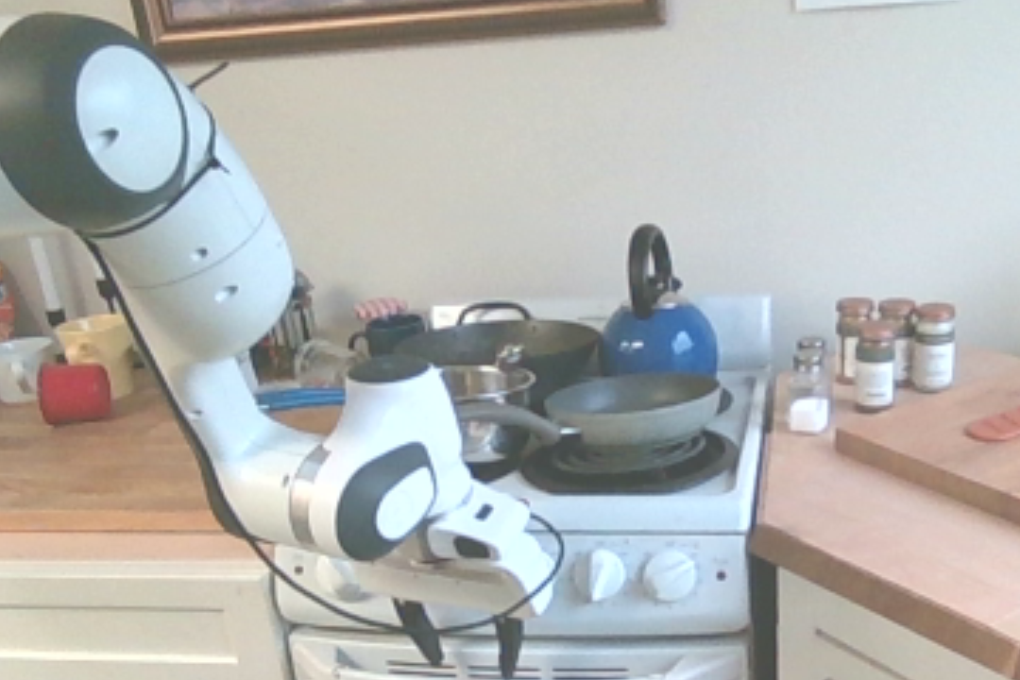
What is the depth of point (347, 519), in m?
0.85
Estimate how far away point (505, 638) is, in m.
1.05
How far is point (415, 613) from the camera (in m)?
1.09
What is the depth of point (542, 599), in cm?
101.0
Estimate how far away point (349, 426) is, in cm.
88.0
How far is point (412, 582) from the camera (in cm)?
104.7
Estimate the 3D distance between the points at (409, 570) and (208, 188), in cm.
46.3
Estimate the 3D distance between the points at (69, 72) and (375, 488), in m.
0.40
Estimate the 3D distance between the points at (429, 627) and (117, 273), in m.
0.52
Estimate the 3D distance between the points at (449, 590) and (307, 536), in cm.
19.2
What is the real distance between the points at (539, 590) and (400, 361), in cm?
24.2
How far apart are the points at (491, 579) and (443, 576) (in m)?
0.05
